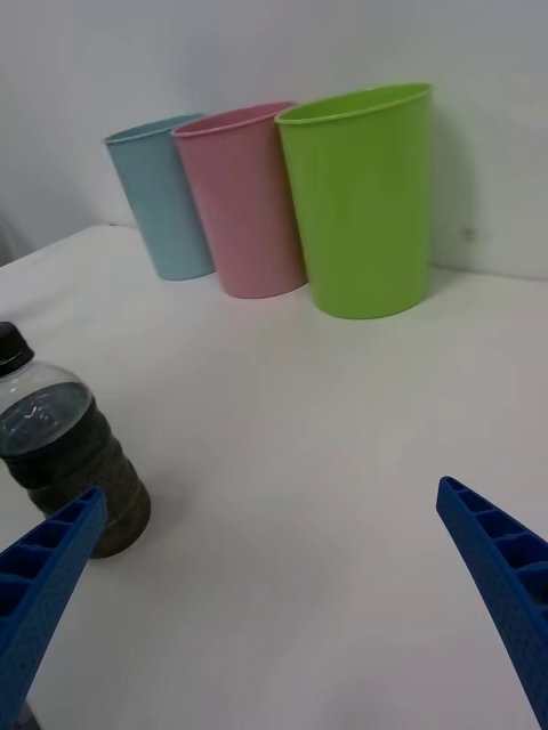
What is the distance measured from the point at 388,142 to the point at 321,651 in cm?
41.7

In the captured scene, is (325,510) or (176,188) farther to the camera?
(176,188)

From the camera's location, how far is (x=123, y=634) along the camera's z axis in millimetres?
286

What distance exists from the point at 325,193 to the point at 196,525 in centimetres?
34.1

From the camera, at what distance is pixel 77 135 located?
1.00 metres

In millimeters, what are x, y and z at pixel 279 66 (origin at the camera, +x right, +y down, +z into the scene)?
(13, -404, 594)

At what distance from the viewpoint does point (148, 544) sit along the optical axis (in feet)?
1.11

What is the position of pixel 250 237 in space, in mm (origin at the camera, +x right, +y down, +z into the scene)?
(-24, -168, 577)

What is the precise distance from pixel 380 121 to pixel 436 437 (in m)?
0.29

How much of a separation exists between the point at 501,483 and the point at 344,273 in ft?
0.91

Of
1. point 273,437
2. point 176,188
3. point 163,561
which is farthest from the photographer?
point 176,188

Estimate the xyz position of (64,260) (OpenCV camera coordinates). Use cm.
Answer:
(-44.3, -23.4, 96.5)

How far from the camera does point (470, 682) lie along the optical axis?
0.753ft

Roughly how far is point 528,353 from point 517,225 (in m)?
0.18

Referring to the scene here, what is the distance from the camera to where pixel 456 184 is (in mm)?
530

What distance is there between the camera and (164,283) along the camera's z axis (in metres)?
0.75

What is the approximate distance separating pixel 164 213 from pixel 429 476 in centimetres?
53.8

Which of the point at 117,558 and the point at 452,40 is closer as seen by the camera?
the point at 117,558

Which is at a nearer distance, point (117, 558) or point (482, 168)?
point (117, 558)

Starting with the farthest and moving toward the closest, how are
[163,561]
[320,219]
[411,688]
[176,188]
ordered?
[176,188]
[320,219]
[163,561]
[411,688]

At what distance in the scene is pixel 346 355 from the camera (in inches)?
19.02

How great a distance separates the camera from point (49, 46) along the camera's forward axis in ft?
2.89

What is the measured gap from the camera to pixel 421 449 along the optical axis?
1.179 ft
